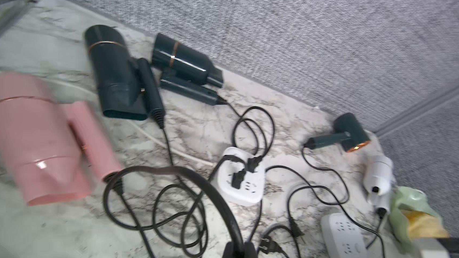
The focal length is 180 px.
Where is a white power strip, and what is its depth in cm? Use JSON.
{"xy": [341, 233], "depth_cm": 39.2}
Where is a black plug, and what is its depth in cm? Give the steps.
Position in the image: (270, 246)
Endpoints: (260, 241), (281, 251)
Span in pixels = sqrt((281 - 260)^2 + (251 - 241)^2) = 23 px
True span: about 4.4 cm
Depth = focal length * true span / span in pixels = 180 * 4.4 / 23 = 34.4 cm
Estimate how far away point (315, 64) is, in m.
0.567
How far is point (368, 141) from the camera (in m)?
0.555
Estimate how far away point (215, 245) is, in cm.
29.6
